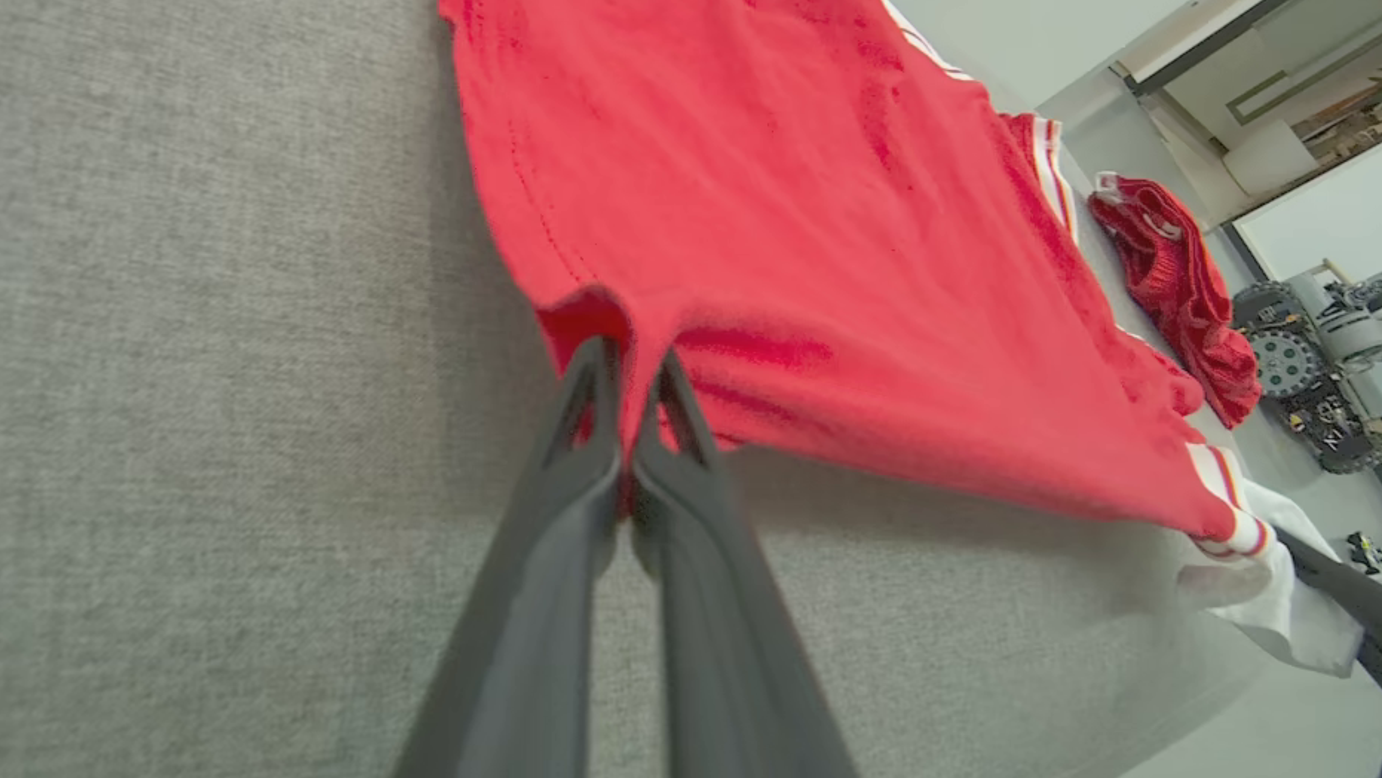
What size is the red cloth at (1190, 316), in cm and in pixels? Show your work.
Physical span ≈ 19.0 cm
Opposite edges: (1125, 178), (1239, 420)
Span in pixels = √((1239 − 1125)² + (420 − 178)²) = 268 px
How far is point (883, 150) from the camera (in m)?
0.32
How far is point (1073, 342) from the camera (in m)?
0.33
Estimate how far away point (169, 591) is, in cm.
11.9
